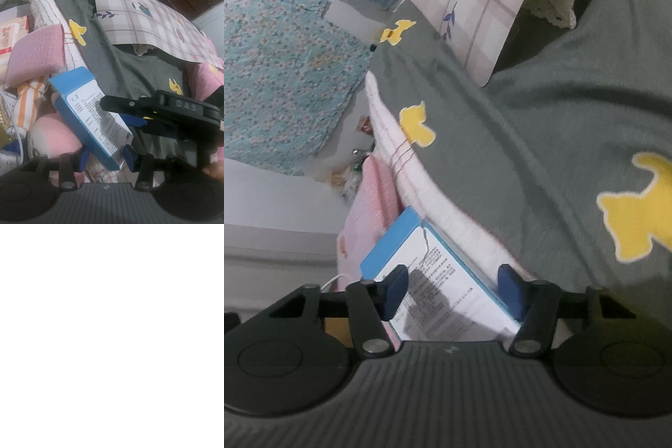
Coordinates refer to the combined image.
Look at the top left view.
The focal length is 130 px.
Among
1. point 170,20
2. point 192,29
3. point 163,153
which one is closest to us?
point 163,153

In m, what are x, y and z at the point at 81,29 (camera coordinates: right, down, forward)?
(-0.054, -0.155, 0.201)

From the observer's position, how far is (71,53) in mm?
177

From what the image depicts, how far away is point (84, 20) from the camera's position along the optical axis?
206mm

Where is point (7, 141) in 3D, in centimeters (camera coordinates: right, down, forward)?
(-12.9, 3.6, 11.8)

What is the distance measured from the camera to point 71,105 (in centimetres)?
11.3

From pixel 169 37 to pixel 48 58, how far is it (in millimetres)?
367

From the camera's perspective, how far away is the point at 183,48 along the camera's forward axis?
1.216ft

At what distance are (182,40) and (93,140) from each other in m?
0.503

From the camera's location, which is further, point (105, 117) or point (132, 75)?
point (132, 75)

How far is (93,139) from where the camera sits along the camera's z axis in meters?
0.120

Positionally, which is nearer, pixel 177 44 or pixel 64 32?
pixel 64 32

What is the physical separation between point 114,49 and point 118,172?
0.760 ft

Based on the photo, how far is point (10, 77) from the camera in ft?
0.444

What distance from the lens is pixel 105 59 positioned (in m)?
0.225

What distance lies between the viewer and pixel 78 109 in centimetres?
11.8

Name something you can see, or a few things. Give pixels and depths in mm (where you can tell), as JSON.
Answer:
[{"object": "checked sheet", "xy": [156, 26], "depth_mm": 295}, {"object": "grey cloth", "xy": [139, 72], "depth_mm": 273}, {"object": "white cable", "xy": [18, 134]}]

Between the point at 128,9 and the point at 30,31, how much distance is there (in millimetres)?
245
